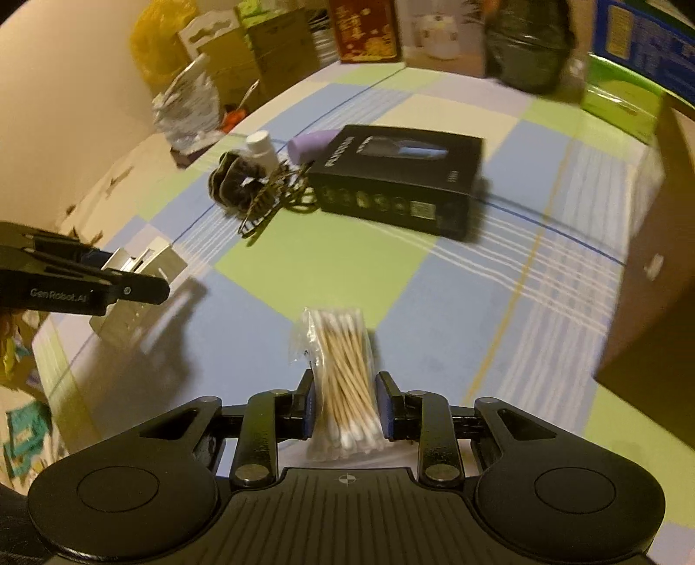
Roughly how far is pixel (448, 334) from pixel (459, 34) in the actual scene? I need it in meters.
0.437 meters
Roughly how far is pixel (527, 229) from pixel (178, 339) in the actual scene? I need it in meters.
0.278 meters
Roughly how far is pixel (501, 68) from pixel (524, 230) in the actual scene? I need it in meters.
0.310 meters
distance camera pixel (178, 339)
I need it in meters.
0.221 meters
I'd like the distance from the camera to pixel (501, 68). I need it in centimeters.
33.3 centimeters
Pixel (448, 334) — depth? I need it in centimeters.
18.8 centimeters
